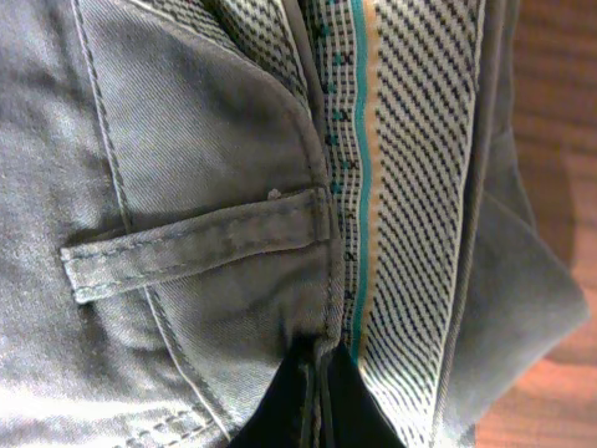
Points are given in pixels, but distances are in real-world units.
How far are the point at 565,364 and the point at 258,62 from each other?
125 mm

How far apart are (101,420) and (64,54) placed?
97 millimetres

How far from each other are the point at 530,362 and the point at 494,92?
3.08 inches

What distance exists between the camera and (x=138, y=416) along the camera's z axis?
4.52 inches

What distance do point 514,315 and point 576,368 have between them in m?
0.037

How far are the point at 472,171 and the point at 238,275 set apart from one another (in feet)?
0.202

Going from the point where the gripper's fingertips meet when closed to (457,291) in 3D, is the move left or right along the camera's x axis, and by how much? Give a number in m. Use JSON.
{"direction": "right", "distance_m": 0.035}

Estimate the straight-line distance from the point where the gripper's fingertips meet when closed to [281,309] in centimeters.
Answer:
1.7

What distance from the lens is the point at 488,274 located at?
4.07 inches

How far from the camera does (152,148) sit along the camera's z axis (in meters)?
0.097

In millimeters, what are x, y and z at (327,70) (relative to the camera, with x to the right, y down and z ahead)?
(7, -34, 90)

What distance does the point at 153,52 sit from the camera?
93 mm

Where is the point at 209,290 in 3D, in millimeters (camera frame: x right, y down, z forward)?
(-22, 17, 103)

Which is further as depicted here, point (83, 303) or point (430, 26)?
point (83, 303)

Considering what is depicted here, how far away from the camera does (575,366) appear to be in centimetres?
12.0

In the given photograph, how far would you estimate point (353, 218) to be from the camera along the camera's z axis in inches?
3.88

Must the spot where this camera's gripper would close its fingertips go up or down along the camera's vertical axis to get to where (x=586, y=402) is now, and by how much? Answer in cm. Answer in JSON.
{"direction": "down", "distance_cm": 2.3}

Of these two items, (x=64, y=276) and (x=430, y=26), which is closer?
(x=430, y=26)

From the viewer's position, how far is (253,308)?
0.102 m

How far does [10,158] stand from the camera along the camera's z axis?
10.1cm

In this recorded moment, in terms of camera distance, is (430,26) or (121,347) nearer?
(430,26)

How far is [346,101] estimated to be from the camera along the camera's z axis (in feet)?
0.298

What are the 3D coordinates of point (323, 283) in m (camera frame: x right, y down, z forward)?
(0.006, 0.015, 0.100)

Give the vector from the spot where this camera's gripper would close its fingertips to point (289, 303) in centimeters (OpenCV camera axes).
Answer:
(-0.7, -1.5, 0.6)

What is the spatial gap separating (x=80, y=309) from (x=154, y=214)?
1.33 inches
